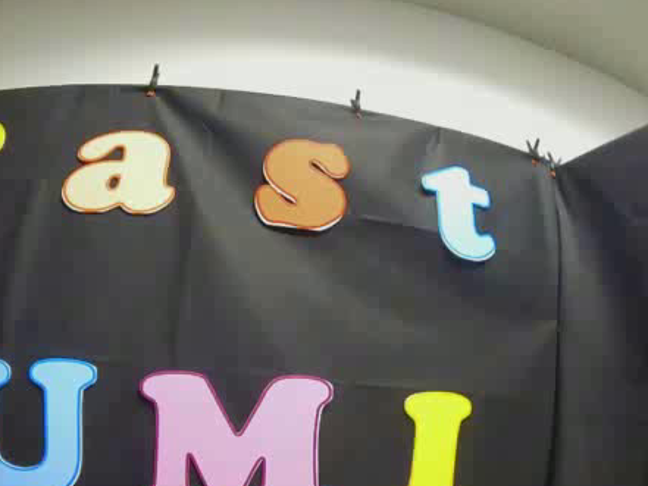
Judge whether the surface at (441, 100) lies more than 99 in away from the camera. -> no
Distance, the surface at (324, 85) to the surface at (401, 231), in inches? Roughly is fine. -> ~24 in
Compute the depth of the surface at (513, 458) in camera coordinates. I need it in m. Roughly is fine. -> ~0.92 m
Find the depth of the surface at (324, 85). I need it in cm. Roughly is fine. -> ~141 cm
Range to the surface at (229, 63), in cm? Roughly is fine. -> ~138 cm
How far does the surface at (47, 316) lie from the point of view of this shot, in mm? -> ~823 mm
